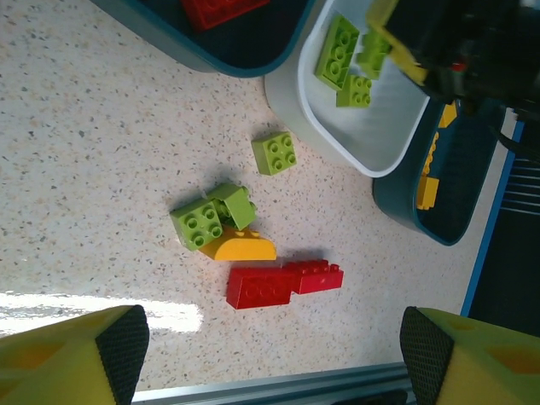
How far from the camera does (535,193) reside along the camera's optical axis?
2.221 ft

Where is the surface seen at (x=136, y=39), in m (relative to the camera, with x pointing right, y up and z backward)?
(-0.094, 0.115, -0.231)

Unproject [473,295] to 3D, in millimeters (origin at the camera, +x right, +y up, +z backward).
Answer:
(437, -200, -709)

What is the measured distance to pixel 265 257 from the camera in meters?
0.295

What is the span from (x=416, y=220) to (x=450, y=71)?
0.627 feet

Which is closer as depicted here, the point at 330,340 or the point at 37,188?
the point at 37,188

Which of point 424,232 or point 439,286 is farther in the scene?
point 439,286

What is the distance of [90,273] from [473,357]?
0.246m

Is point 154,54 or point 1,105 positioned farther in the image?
point 154,54

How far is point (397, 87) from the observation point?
1.207 ft

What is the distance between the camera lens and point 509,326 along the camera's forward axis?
65.5cm

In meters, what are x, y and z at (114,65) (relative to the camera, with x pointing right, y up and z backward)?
(-0.107, 0.094, -0.226)

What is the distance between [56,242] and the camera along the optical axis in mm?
223

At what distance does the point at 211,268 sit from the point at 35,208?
142 millimetres

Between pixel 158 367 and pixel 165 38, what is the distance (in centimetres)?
25.9

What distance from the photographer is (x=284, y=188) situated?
33.5cm

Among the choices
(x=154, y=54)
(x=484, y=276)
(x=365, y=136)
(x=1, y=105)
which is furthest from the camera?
(x=484, y=276)

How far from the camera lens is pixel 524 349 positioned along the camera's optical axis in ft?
0.219

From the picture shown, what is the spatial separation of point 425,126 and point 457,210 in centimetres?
16.3

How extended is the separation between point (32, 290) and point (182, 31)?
8.23 inches

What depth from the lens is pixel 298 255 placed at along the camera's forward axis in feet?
1.188

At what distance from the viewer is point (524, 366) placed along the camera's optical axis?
0.207 ft

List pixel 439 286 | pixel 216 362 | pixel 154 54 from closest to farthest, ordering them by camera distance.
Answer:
pixel 154 54, pixel 216 362, pixel 439 286
